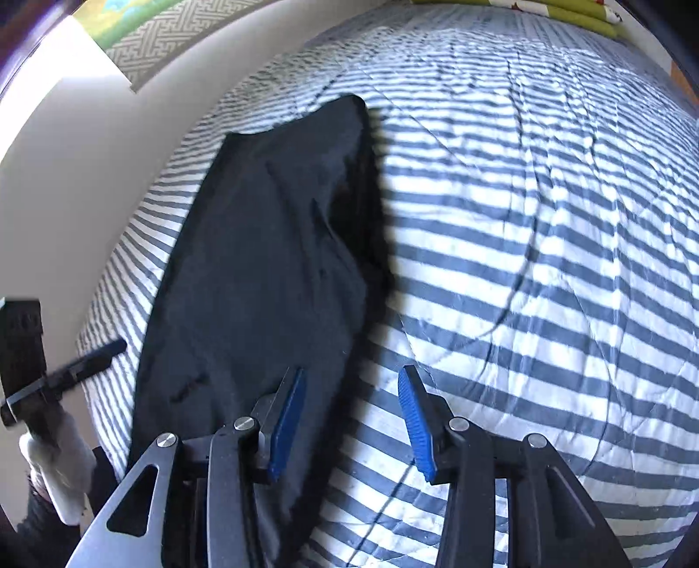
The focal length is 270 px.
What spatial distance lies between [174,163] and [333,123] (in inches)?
18.00

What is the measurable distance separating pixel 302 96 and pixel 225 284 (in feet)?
1.142

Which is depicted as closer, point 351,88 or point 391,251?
point 391,251

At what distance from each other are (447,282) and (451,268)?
1.0 centimetres

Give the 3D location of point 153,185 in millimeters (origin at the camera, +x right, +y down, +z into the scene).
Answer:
(-464, -278, 468)

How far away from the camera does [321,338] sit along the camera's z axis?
0.171 meters

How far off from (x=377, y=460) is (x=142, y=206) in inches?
26.05

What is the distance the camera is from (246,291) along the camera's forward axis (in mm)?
210

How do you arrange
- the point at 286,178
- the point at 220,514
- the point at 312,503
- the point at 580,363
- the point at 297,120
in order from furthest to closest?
the point at 297,120
the point at 286,178
the point at 312,503
the point at 580,363
the point at 220,514

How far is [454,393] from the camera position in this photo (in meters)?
0.143

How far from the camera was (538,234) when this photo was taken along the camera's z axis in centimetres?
15.2

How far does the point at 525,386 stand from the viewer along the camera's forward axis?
0.422 ft

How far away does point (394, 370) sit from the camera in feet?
0.528

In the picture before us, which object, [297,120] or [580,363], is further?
[297,120]

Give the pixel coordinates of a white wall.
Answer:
[88,175]

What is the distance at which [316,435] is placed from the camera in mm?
146

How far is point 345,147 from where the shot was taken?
21.9cm

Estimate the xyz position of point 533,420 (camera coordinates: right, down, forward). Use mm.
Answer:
(106, 68, 120)
